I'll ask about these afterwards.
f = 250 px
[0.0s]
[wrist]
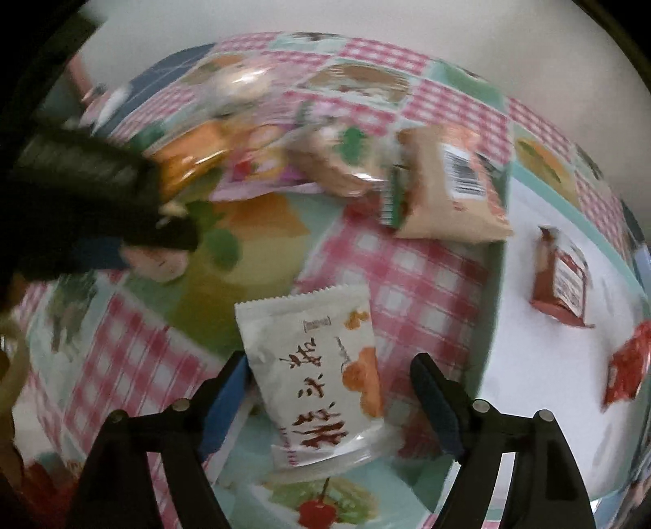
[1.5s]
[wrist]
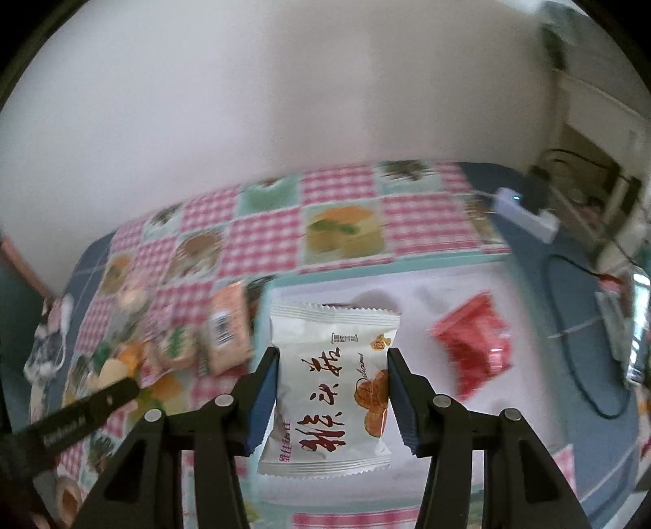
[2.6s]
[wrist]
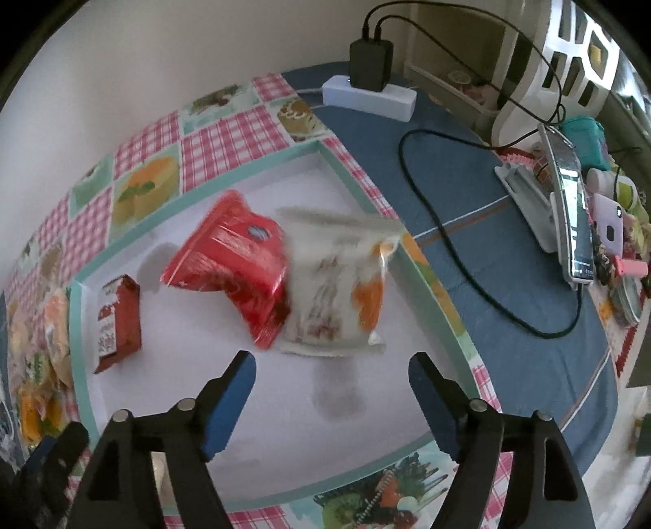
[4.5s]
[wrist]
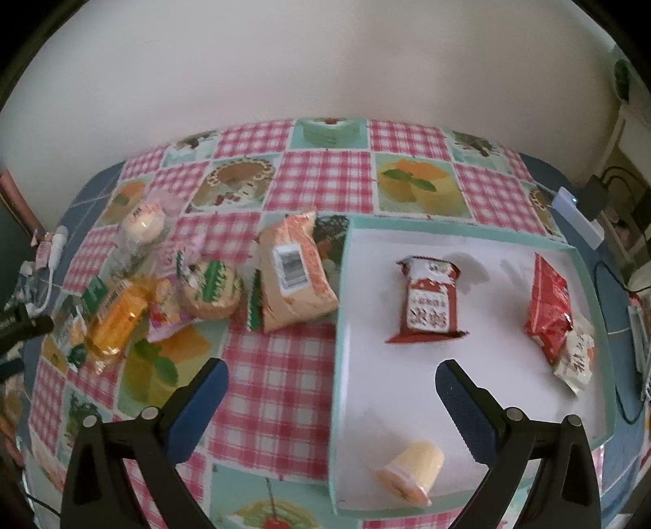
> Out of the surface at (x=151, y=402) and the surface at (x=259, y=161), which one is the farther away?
The surface at (x=259, y=161)
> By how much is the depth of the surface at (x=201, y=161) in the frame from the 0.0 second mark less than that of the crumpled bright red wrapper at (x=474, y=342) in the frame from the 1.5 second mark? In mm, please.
63 millimetres
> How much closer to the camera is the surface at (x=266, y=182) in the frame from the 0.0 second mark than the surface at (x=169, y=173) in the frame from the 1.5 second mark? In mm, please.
298 millimetres
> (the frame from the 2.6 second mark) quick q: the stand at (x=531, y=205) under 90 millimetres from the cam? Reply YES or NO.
NO
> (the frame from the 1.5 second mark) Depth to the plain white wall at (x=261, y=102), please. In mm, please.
Approx. 341 millimetres
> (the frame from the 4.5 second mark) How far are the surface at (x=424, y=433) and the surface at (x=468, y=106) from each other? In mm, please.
Approx. 487 millimetres
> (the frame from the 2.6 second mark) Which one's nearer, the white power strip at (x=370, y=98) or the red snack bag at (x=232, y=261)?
The red snack bag
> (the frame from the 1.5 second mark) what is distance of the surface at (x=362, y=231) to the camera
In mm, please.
Approx. 337 millimetres
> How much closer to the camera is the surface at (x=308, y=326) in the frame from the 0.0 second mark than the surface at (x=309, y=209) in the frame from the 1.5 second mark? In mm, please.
275 millimetres
